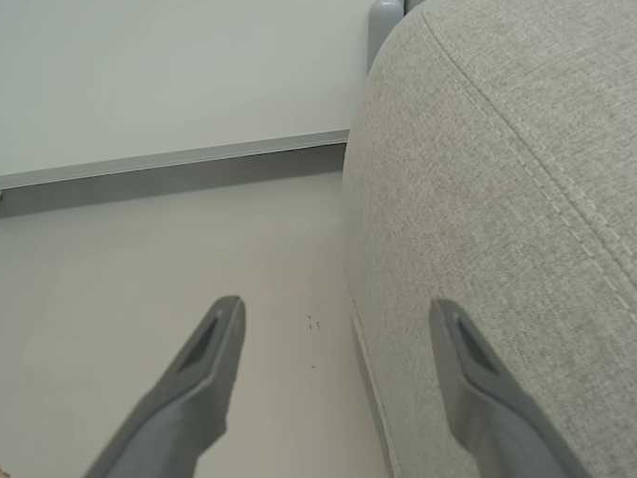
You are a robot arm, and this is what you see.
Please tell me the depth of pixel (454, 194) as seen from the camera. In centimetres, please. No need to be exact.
About 19 cm.
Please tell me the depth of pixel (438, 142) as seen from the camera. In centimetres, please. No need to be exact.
About 21 cm.
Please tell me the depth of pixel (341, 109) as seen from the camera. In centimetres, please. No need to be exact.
About 61 cm.
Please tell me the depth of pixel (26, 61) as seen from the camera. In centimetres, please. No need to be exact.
About 50 cm.
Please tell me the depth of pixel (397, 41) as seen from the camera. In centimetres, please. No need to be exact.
About 28 cm.
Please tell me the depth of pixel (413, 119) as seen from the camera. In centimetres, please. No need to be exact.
About 23 cm.
